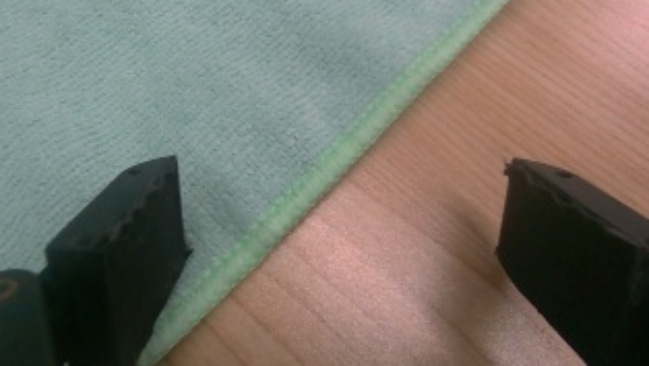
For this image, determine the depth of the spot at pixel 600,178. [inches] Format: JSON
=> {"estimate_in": 4.8}
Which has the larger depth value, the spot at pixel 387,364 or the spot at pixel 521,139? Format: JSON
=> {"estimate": "spot at pixel 521,139"}
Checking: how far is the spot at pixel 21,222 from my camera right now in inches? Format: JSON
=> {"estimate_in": 4.0}
